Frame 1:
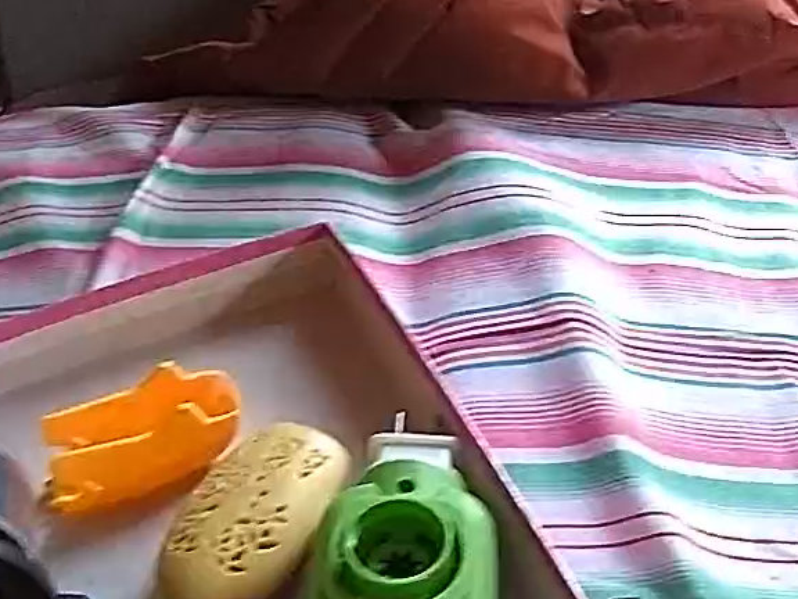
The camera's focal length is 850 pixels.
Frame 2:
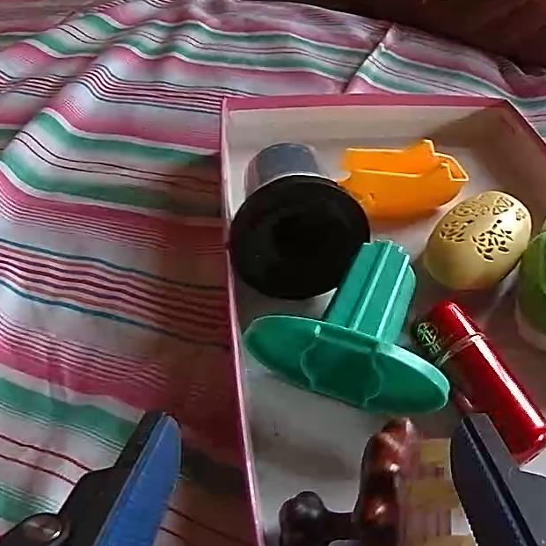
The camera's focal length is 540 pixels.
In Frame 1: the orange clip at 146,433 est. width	38 mm
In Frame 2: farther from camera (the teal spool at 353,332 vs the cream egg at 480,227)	The cream egg
